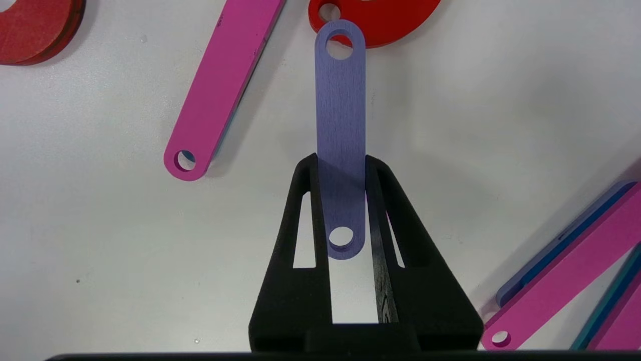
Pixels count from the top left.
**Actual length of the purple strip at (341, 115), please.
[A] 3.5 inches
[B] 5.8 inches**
A

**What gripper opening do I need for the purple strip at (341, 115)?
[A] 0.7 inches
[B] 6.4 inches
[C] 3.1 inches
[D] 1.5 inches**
A

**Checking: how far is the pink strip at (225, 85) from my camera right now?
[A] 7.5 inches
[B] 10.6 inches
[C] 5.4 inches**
C

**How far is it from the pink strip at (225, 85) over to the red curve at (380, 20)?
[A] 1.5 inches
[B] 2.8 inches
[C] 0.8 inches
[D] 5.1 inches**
B

